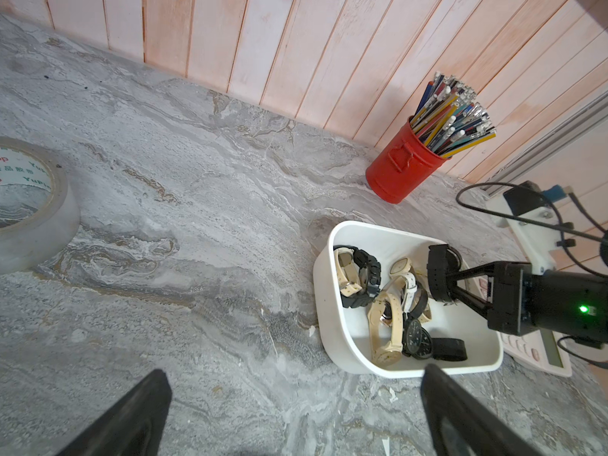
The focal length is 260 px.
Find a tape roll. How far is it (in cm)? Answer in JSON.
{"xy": [49, 230], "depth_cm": 20.4}
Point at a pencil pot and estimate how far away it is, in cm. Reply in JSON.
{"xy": [406, 162], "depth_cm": 41.2}
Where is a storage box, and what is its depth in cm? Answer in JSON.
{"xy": [388, 244], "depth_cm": 35.2}
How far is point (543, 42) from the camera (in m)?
0.462
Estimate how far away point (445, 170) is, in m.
0.690
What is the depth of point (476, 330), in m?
0.339
